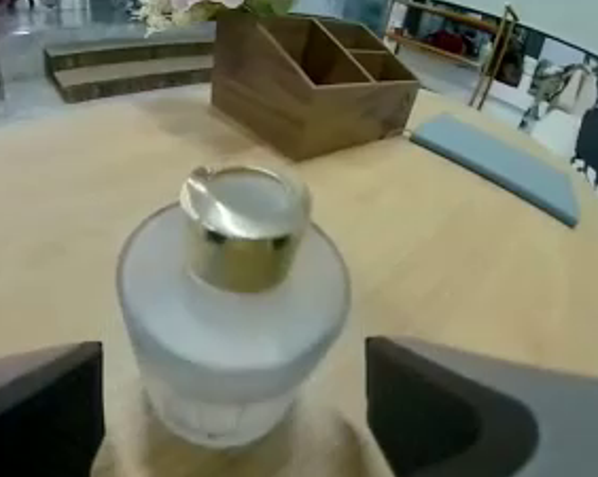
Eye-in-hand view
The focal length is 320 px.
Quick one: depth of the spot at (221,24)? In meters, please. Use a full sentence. The range from the camera to the spot at (221,24) is 0.272 meters.
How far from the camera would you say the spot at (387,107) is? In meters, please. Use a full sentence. The spot at (387,107) appears at a camera distance of 0.321 meters.
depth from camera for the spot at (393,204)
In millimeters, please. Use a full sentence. Relative to the camera, the spot at (393,204) sits at a depth of 268 millimeters.
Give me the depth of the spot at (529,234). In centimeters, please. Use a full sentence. From where the picture was taken, the spot at (529,234) is about 27.9 centimeters away.
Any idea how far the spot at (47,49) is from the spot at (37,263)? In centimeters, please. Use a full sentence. Measured in 3D, the distance from the spot at (47,49) to the spot at (37,263) is 203.1 centimeters.
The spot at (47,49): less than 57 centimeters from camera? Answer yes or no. no
